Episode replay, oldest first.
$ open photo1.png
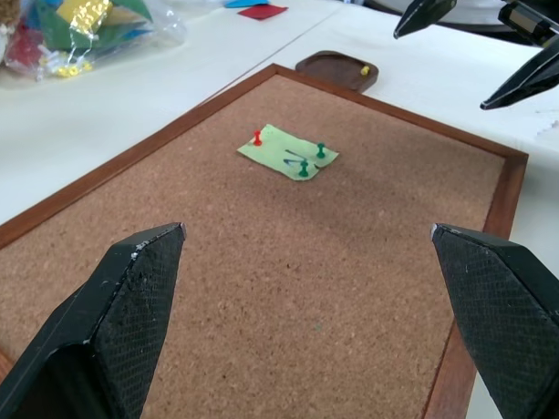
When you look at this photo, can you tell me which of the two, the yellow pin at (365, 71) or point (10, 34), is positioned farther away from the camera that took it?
the yellow pin at (365, 71)

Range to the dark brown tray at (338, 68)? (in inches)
17.6 inches

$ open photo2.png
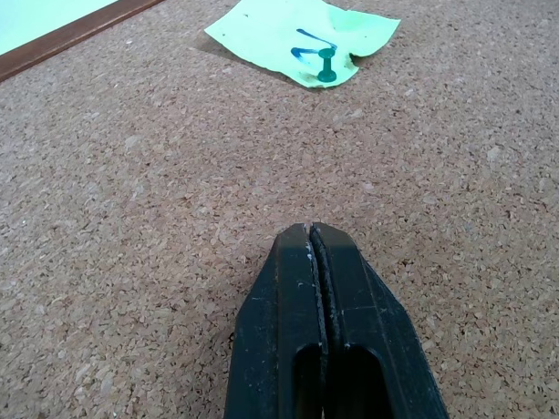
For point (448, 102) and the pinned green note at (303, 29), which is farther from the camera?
the pinned green note at (303, 29)

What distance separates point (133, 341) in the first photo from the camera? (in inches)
2.7 inches

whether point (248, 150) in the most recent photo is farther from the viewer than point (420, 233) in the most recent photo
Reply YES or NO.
YES

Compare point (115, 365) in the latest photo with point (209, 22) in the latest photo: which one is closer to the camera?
point (115, 365) in the latest photo

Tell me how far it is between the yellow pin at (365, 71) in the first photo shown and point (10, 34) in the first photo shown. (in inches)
14.9 inches

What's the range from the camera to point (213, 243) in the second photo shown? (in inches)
4.3 inches

